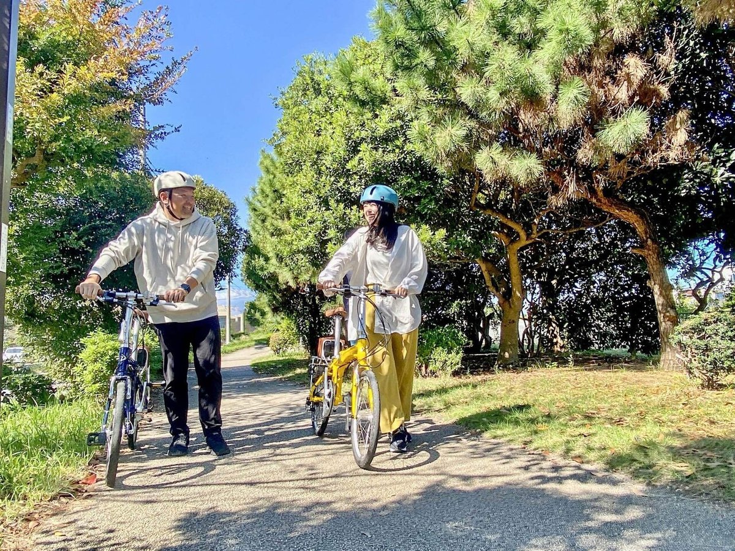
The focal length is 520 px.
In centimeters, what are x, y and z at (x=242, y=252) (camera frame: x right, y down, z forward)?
(-459, -85, 1900)

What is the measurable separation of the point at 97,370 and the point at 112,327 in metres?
2.76

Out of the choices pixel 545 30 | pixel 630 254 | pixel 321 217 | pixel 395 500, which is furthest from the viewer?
pixel 630 254

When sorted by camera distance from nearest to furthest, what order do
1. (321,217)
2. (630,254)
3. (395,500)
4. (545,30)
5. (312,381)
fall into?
(395,500)
(312,381)
(545,30)
(321,217)
(630,254)

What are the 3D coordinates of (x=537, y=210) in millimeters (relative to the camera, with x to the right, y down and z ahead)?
(3049, -1159, 9250)

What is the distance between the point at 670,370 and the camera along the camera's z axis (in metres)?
7.58

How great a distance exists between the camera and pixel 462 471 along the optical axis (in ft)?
11.0

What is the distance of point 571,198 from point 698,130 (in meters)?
2.05

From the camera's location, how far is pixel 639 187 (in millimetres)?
7977

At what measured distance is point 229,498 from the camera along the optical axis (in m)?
2.90

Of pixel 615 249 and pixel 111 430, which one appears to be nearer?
pixel 111 430

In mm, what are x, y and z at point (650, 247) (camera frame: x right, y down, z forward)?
(4349, -429, 7934)

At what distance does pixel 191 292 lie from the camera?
3688 millimetres

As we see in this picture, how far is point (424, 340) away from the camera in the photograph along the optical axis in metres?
8.84

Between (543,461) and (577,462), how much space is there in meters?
0.22

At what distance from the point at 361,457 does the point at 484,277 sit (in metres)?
7.73

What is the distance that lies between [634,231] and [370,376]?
8.70m

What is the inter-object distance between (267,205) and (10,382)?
27.4ft

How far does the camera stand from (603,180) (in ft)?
23.8

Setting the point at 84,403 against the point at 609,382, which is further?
the point at 609,382

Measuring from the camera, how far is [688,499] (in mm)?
2768

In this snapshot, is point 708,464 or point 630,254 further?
point 630,254

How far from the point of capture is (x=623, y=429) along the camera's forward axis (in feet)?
13.5
